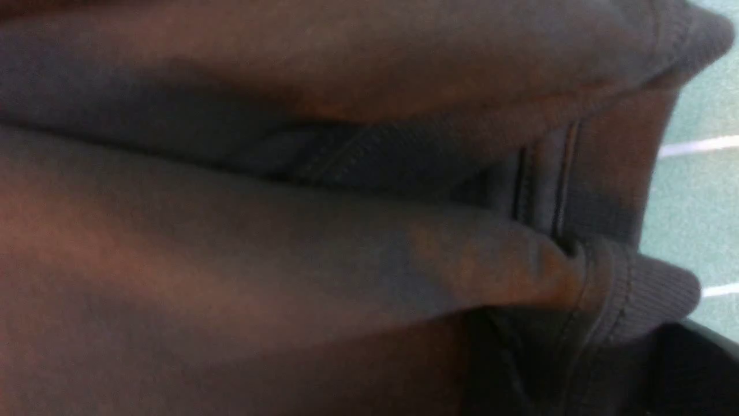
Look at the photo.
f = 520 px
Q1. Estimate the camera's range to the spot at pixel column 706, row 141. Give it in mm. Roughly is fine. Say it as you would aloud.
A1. One hundred twenty-four millimetres.

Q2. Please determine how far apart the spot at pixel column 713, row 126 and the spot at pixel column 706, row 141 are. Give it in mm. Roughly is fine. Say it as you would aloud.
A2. Four millimetres.

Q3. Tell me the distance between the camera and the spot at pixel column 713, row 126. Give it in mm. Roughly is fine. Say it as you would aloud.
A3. One hundred twenty-three millimetres.

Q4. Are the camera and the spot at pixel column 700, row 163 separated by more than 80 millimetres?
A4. Yes.

